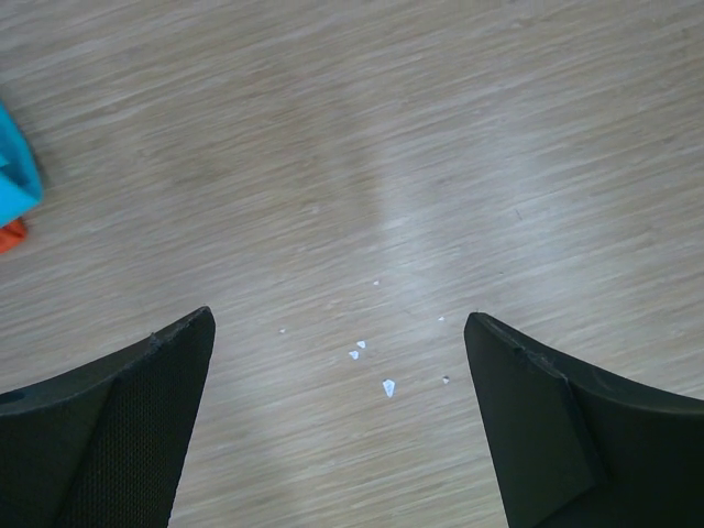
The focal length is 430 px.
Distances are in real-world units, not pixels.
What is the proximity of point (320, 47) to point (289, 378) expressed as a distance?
0.24 m

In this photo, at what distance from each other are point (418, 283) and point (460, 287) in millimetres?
33

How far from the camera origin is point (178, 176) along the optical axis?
0.30 metres

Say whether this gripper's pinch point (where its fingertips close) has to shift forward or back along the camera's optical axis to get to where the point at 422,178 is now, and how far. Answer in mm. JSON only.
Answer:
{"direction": "forward", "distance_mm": 160}

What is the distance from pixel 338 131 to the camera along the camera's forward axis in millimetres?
298

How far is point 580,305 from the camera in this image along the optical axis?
1.117 feet

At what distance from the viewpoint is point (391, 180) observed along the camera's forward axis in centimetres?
30.8

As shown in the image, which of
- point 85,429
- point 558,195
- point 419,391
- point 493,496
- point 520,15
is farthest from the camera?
point 493,496

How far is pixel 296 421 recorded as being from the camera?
35.6 centimetres

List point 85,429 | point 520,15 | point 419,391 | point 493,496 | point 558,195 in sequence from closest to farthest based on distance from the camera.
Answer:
point 85,429 < point 520,15 < point 558,195 < point 419,391 < point 493,496

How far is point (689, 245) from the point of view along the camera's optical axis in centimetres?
33.2

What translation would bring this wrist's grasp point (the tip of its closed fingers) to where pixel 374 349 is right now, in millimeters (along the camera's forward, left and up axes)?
(192, -20, -47)

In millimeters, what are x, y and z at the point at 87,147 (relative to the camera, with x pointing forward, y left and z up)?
(293, 182, 81)

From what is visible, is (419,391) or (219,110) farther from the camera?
(419,391)

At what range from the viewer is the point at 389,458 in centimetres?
37.0

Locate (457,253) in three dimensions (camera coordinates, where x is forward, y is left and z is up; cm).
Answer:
(32.5, -7.8, 1.0)

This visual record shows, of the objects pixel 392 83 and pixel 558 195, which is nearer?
pixel 392 83

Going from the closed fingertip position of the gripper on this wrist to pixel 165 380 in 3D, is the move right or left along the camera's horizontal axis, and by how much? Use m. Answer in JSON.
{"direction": "left", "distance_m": 0.044}

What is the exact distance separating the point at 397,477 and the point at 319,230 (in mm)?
229

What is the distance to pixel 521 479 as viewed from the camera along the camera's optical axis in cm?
10.5

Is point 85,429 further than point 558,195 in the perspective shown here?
No

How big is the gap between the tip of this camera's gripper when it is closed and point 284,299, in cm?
18.5

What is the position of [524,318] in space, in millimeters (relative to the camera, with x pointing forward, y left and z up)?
(341, -136, -41)

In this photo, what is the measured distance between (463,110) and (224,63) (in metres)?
0.16

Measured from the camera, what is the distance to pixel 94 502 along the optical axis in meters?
0.08

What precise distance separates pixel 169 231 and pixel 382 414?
0.722ft

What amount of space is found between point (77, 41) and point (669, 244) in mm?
446
